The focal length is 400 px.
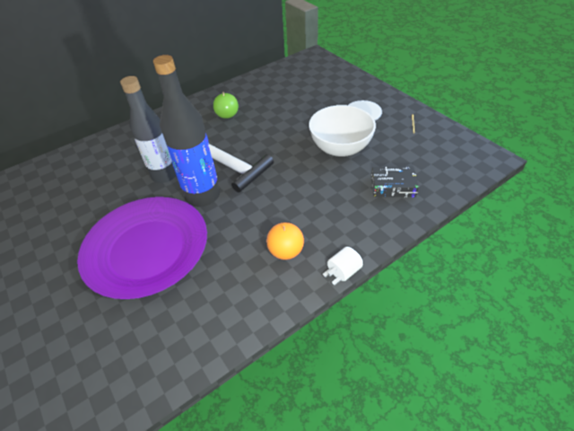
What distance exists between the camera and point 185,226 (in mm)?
787

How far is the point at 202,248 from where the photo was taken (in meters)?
0.733

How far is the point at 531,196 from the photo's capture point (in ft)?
5.477

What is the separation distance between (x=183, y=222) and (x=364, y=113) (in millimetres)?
474

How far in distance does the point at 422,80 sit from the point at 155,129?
192.7 centimetres

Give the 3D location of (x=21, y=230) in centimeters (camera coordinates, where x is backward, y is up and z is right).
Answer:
(-81.5, -3.0, -54.0)

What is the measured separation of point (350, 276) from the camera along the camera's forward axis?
26.99 inches

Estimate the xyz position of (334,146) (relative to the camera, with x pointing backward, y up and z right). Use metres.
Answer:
(-0.854, 0.146, 0.102)

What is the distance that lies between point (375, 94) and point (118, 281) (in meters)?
0.784

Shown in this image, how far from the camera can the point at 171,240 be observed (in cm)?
77.3

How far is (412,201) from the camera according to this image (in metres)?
0.814

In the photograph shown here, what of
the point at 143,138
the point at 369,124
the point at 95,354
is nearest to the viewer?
the point at 95,354

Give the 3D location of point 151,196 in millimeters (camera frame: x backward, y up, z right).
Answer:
(-862, 41, -292)

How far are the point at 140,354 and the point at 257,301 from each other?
0.659 ft

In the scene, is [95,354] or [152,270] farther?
[152,270]

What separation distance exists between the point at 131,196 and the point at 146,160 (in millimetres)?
88

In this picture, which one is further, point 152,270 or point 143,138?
point 143,138

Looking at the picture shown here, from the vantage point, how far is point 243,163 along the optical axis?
34.56 inches

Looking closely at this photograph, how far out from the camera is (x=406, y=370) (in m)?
1.223

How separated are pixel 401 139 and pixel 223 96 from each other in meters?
0.447

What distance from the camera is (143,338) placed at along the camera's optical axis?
2.116 feet

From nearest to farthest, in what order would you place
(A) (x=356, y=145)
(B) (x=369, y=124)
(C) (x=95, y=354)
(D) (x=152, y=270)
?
(C) (x=95, y=354), (D) (x=152, y=270), (A) (x=356, y=145), (B) (x=369, y=124)

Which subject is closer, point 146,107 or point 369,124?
point 146,107
